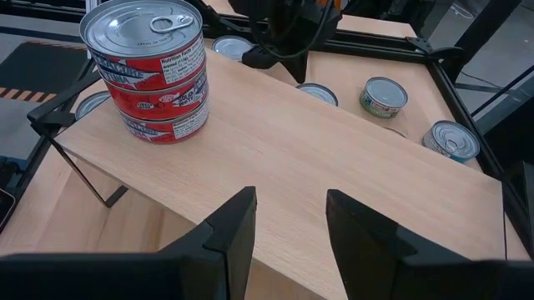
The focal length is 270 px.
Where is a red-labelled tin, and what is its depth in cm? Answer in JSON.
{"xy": [156, 105], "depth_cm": 21.0}
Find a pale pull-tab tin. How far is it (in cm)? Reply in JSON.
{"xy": [180, 21], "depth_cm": 20.5}
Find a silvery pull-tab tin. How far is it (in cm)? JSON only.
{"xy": [449, 138], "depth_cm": 48.2}
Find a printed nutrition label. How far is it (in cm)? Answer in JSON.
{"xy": [180, 65], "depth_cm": 19.4}
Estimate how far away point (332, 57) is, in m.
0.619
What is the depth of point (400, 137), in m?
0.297
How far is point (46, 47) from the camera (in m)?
1.544
